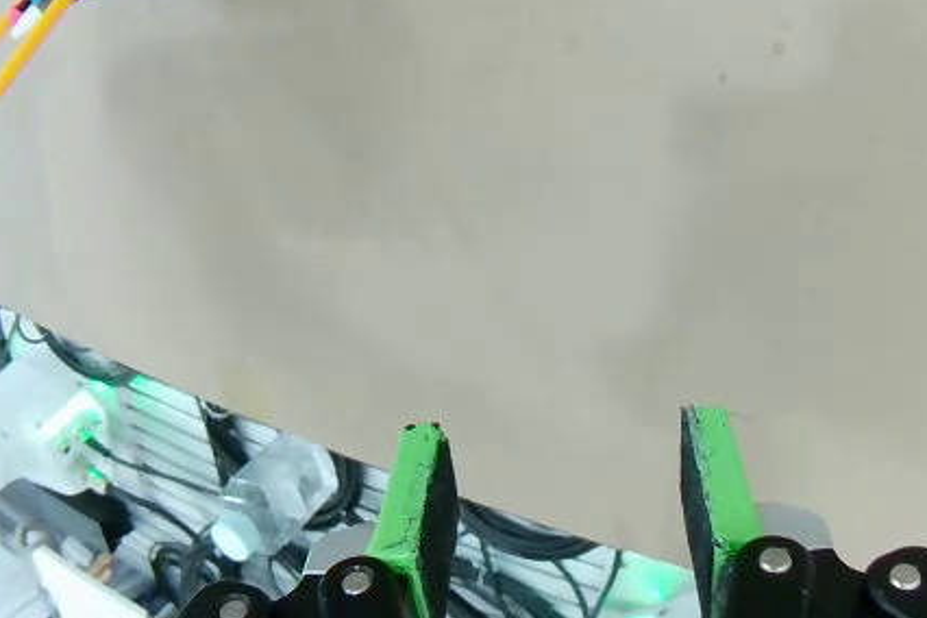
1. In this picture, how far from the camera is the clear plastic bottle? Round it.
66 cm
